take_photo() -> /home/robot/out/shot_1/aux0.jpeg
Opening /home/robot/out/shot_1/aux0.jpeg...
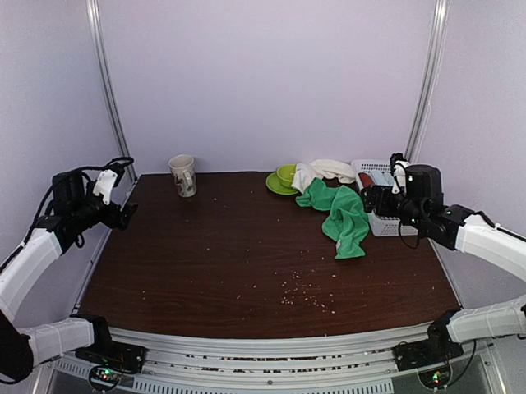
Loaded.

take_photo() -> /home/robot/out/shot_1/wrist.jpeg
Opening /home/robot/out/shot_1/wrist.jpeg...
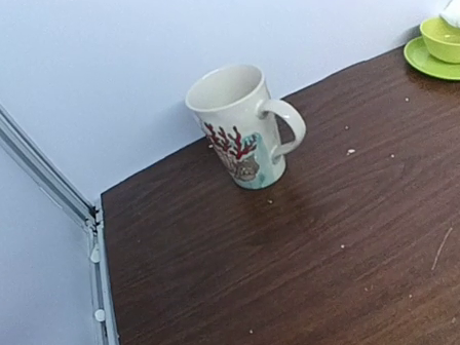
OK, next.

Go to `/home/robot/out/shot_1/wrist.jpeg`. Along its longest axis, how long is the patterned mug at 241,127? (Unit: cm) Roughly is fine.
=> about 15 centimetres
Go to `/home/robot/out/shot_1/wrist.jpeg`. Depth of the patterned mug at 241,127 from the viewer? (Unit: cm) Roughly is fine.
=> about 36 centimetres
